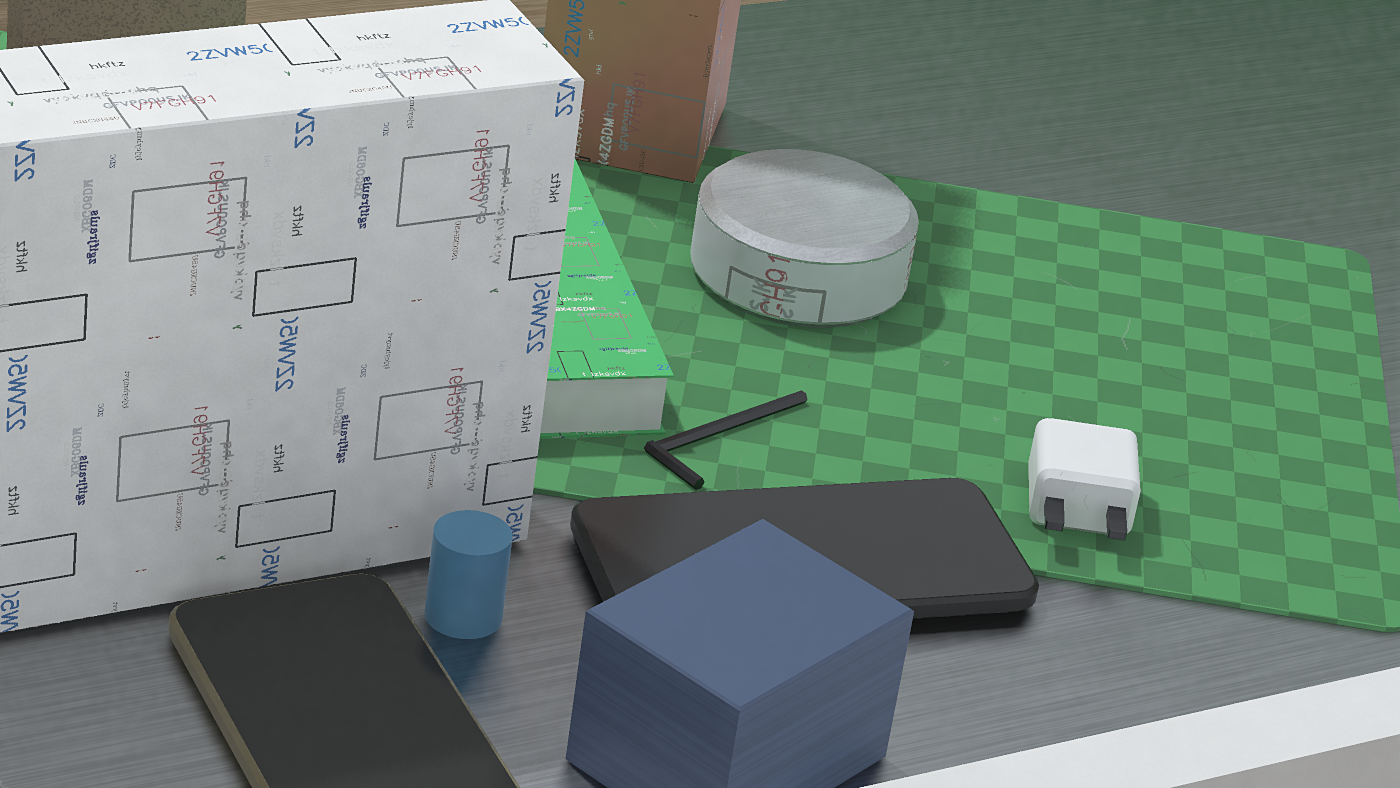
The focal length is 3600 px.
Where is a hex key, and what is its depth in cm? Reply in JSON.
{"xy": [711, 430], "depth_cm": 128.7}
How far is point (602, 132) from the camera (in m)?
1.444
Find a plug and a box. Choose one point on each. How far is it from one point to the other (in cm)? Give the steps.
Plug: pixel (1083, 478), depth ≈ 125.5 cm
Box: pixel (739, 672), depth ≈ 107.4 cm
Difference across the image ≈ 13.3 cm
Depth difference = 125.5 - 107.4 = 18.1 cm
Distance = √(difference across the image² + depth difference²) = √(13.3² + 18.1²) = 22.5 cm
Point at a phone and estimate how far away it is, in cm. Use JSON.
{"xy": [852, 524], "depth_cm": 123.8}
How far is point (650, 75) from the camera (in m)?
1.427
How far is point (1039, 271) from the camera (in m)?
1.424
